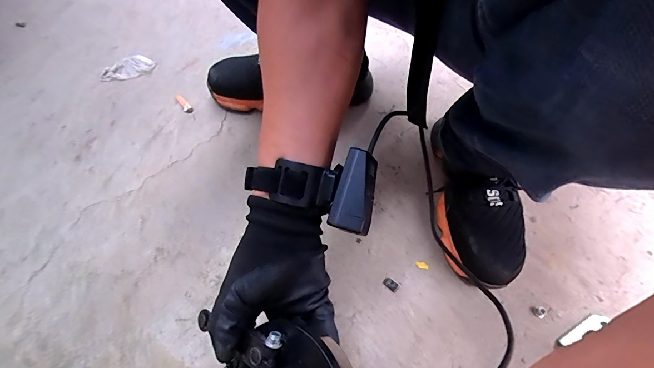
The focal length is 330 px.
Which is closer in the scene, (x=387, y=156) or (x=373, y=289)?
(x=373, y=289)

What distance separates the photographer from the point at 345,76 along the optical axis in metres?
0.271

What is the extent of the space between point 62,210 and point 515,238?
59.0cm

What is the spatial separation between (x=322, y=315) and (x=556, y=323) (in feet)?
1.002

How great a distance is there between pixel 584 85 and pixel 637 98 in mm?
16

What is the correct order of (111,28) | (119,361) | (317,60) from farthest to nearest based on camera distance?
(111,28)
(119,361)
(317,60)

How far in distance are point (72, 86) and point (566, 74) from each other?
71.8 centimetres

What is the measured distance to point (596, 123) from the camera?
12.0cm

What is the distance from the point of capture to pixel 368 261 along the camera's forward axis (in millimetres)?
435

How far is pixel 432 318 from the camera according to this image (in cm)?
39.6

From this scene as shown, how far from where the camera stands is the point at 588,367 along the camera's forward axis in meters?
0.152

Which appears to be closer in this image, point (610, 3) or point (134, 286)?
point (610, 3)

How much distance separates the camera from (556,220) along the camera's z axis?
1.603 feet

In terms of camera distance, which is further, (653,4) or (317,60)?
(317,60)

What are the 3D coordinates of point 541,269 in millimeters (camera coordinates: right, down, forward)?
(287, 115, 442)

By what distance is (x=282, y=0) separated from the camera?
0.258m

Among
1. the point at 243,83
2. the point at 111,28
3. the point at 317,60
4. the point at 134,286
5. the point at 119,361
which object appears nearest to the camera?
the point at 317,60

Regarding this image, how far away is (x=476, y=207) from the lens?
406 mm

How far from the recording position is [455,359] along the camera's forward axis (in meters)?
0.372

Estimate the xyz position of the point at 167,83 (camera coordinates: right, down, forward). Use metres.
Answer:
(-0.287, -0.180, 0.593)

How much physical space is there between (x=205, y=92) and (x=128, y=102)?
128 millimetres

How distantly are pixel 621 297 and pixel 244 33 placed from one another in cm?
75.5

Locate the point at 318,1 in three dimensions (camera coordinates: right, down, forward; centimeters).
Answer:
(-0.6, -13.9, 25.1)
